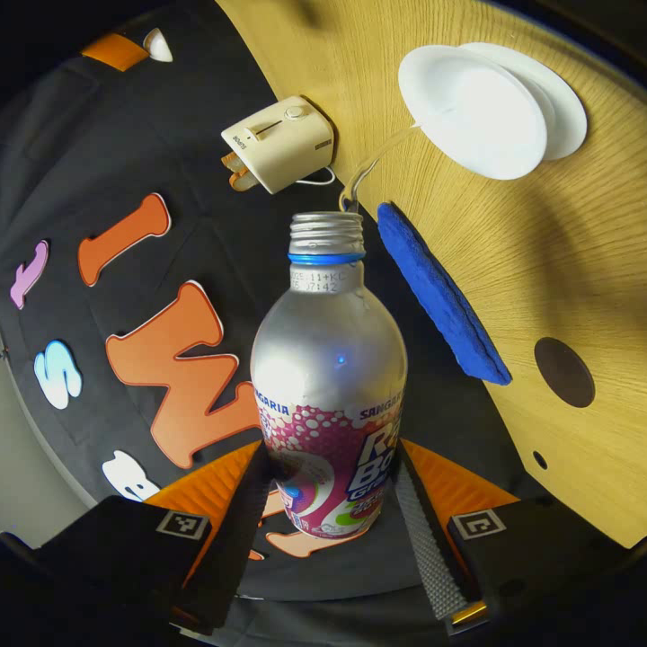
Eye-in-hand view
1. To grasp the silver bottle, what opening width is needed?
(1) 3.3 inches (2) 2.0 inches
2
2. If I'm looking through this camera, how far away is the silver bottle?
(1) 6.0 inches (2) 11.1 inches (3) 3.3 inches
3
